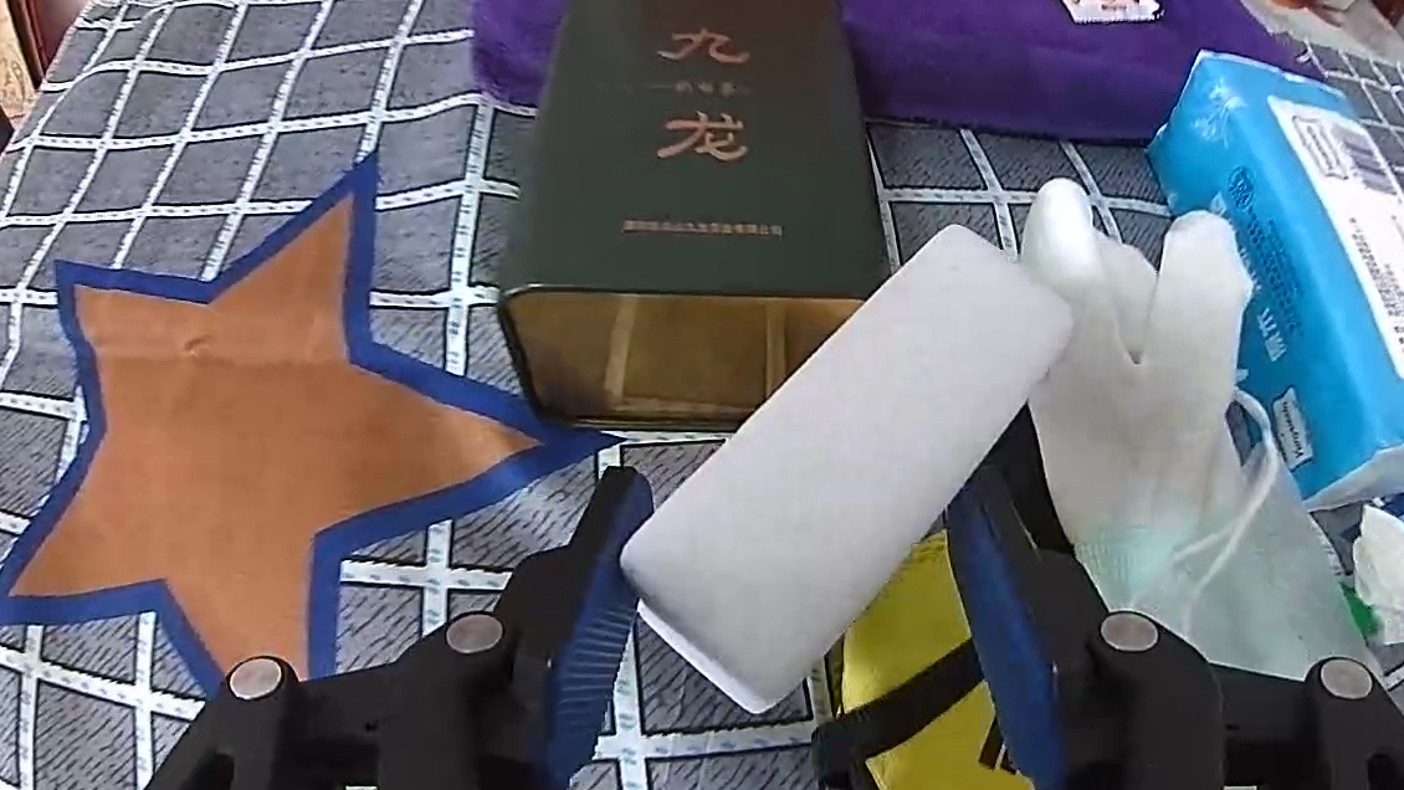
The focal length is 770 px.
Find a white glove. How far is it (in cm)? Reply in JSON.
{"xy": [1147, 374], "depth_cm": 16.9}
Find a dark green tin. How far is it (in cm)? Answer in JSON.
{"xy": [700, 188], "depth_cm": 15.4}
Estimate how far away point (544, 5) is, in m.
0.218
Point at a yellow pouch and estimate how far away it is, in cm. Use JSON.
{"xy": [936, 697], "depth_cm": 13.8}
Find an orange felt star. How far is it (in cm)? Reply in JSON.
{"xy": [240, 424], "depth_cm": 16.2}
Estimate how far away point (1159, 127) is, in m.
0.273
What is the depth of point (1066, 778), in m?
0.061
